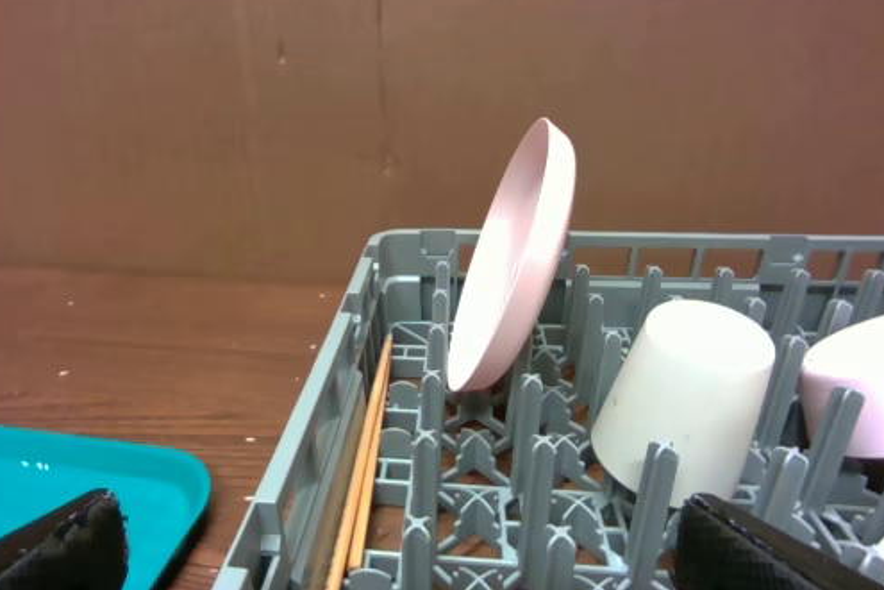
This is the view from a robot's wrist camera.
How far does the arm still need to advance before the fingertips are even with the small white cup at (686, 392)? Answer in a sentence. The small white cup at (686, 392) lies ahead of the gripper tips, along the gripper axis, by 15.1 cm.
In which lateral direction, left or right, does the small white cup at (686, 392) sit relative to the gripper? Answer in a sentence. In this image, the small white cup at (686, 392) sits on the gripper's right.
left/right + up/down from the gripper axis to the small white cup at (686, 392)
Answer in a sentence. The alignment correction needed for the small white cup at (686, 392) in the end effector's frame is 12.9 cm to the right and 7.1 cm down.
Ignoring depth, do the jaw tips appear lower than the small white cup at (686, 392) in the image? Yes.
